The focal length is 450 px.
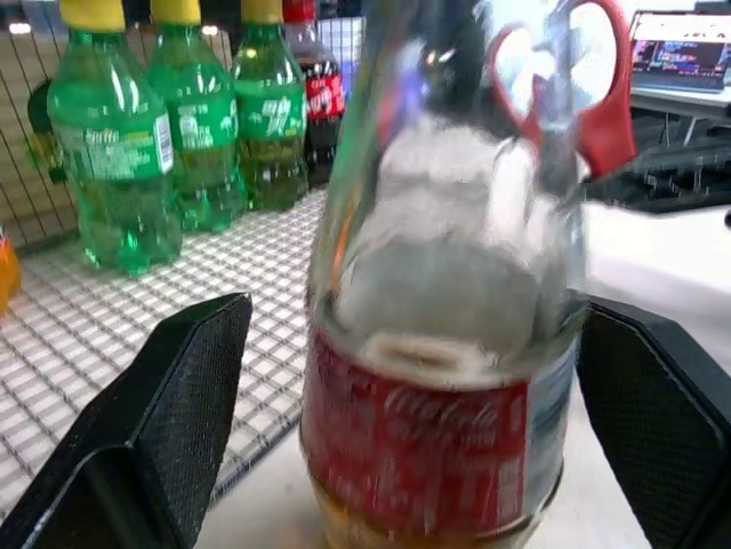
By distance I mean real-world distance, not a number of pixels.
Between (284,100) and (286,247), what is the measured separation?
0.12 metres

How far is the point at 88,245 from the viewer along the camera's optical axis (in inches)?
11.66

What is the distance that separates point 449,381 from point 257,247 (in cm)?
28.5

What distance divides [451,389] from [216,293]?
9.28 inches

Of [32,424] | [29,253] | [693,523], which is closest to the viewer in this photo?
[693,523]

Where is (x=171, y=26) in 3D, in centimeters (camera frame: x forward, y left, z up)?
(28.4, 12.3, 16.0)

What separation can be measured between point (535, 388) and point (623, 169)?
15.2cm

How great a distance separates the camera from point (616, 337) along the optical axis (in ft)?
0.25

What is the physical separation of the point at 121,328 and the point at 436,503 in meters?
0.23

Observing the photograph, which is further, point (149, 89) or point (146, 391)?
point (149, 89)

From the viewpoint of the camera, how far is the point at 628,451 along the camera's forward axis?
0.07m

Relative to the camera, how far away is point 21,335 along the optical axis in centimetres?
23.9

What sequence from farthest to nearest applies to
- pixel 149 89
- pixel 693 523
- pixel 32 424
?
1. pixel 149 89
2. pixel 32 424
3. pixel 693 523

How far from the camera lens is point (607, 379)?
0.260ft

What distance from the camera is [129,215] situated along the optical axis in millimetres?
278

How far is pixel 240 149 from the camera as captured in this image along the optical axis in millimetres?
361

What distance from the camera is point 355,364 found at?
0.07 m

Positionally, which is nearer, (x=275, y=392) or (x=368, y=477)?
(x=368, y=477)

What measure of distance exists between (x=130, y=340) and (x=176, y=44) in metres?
0.19

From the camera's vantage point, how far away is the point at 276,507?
155 millimetres

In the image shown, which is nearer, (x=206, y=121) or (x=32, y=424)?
(x=32, y=424)

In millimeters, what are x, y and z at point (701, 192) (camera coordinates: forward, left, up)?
(190, -144, 36)

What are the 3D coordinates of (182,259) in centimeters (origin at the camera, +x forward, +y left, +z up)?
(31.7, 12.9, 1.3)
